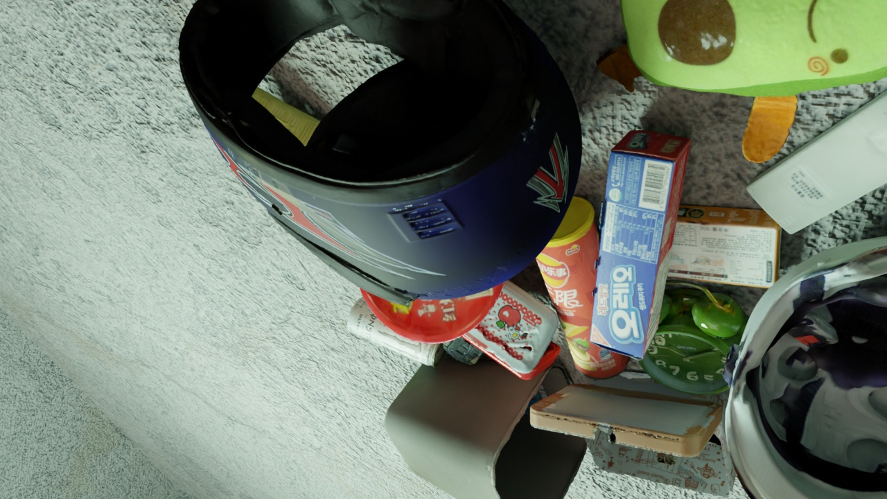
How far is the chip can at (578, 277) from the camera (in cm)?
68.8
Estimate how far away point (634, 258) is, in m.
0.549
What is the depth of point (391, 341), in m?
0.910
